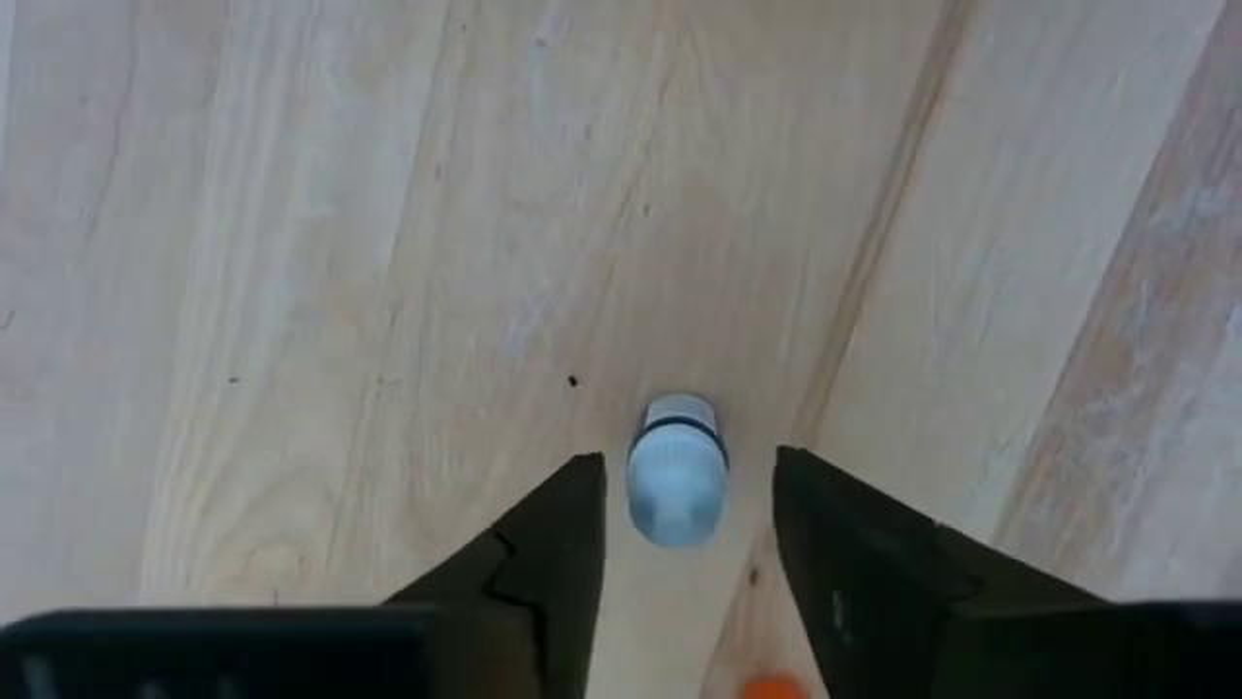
What's the range from the camera to the small bottle at column 680, row 465 in centimetres? Answer: 10.6
Wider than 3.7 centimeters? I mean the small bottle at column 680, row 465. Answer: nope
